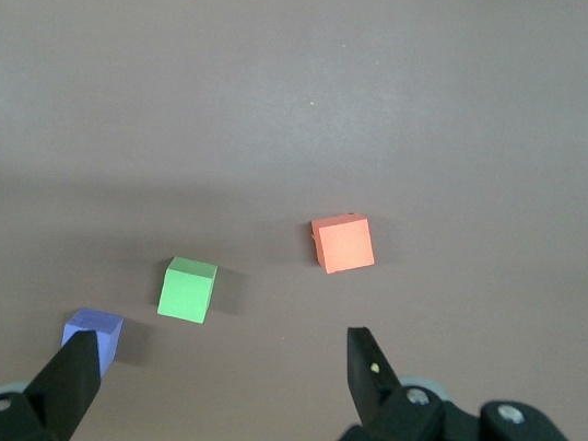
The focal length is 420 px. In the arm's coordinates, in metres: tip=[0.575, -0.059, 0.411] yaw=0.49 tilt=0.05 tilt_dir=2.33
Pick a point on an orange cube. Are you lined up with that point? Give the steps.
Orange cube: at (342, 238)
Spot straight below the gripper: (244, 202)
Gap right in the image ≈ 0.121 m
Gap up in the image ≈ -0.039 m
Image right, in the arm's axes = (cos(yaw), sin(yaw)) = (cos(0.49), sin(0.49)) = (0.882, 0.471)
Image up, in the arm's axes = (-sin(yaw), cos(yaw)) = (-0.471, 0.882)
Move = gap right × image right + gap up × image up = 0.121 × (0.882, 0.471) + (-0.039) × (-0.471, 0.882) = (0.125, 0.023) m
Goal = tip + move = (0.575, -0.059) + (0.125, 0.023) = (0.700, -0.036) m
Distance to move = √(0.125² + 0.023²) = 0.127 m
Lined up (within 0.02 m)? 0.127 ≥ 0.02, so no
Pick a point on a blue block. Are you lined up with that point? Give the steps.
Blue block: at (107, 325)
Spot straight below the gripper: (244, 202)
Gap right in the image ≈ -0.182 m
Gap up in the image ≈ -0.156 m
Image right, in the arm's axes = (cos(yaw), sin(yaw)) = (cos(0.49), sin(0.49)) = (0.882, 0.471)
Image up, in the arm's axes = (-sin(yaw), cos(yaw)) = (-0.471, 0.882)
Move = gap right × image right + gap up × image up = -0.182 × (0.882, 0.471) + (-0.156) × (-0.471, 0.882) = (-0.087, -0.223) m
Goal = tip + move = (0.575, -0.059) + (-0.087, -0.223) = (0.488, -0.282) m
Distance to move = √((-0.087)² + (-0.223)²) = 0.239 m
Lined up (within 0.02 m)? 0.239 ≥ 0.02, so no
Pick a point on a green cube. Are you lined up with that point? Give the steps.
Green cube: at (189, 279)
Spot straight below the gripper: (244, 202)
Gap right in the image ≈ -0.069 m
Gap up in the image ≈ -0.088 m
Image right, in the arm's axes = (cos(yaw), sin(yaw)) = (cos(0.49), sin(0.49)) = (0.882, 0.471)
Image up, in the arm's axes = (-sin(yaw), cos(yaw)) = (-0.471, 0.882)
Move = gap right × image right + gap up × image up = -0.069 × (0.882, 0.471) + (-0.088) × (-0.471, 0.882) = (-0.019, -0.110) m
Goal = tip + move = (0.575, -0.059) + (-0.019, -0.110) = (0.556, -0.169) m
Distance to move = √((-0.019)² + (-0.110)²) = 0.112 m
Lined up (within 0.02 m)? 0.112 ≥ 0.02, so no
